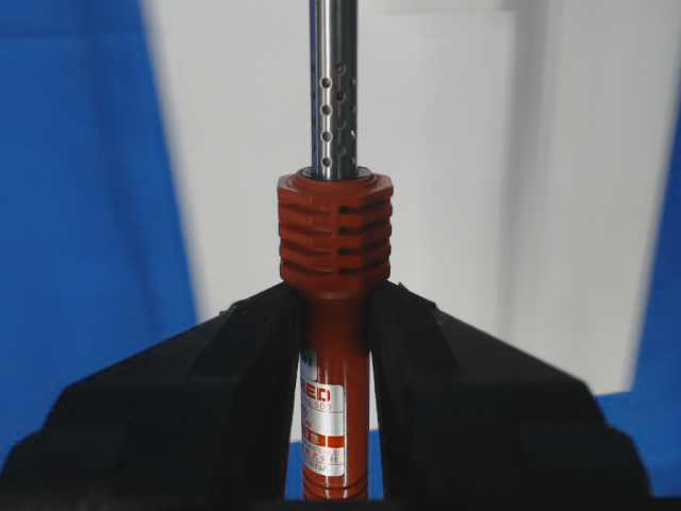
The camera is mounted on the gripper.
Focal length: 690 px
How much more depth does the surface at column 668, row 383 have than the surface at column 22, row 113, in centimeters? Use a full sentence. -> The surface at column 668, row 383 sits deeper in the scene than the surface at column 22, row 113, by 14.5 cm.
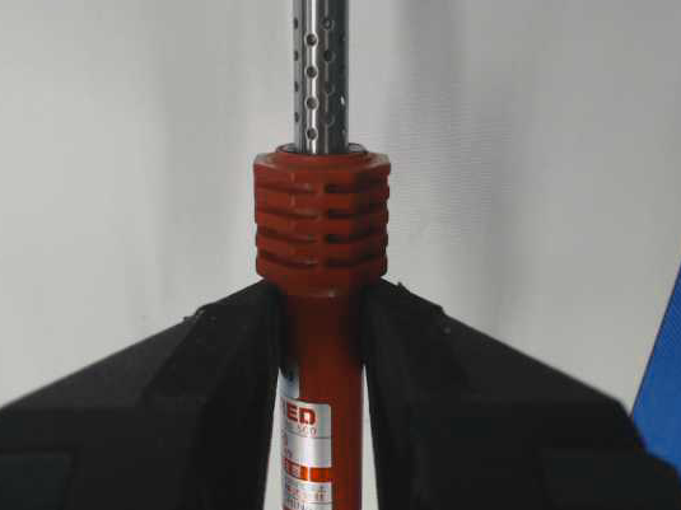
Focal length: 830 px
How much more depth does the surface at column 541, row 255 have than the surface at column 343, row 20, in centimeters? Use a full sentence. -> The surface at column 541, row 255 sits deeper in the scene than the surface at column 343, row 20, by 9.4 cm.
